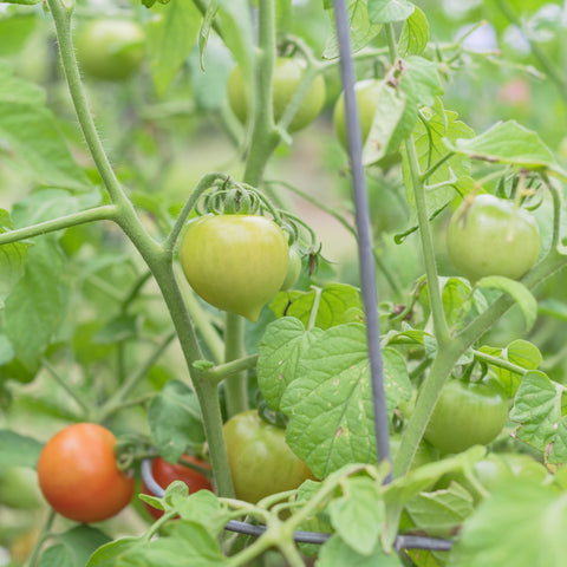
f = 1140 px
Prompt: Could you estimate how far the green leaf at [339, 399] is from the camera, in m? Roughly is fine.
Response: 0.58 m

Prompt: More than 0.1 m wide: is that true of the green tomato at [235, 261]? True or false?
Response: false

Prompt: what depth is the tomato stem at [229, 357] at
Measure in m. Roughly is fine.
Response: 0.74 m

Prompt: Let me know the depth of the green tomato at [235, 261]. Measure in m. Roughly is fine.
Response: 0.59 m

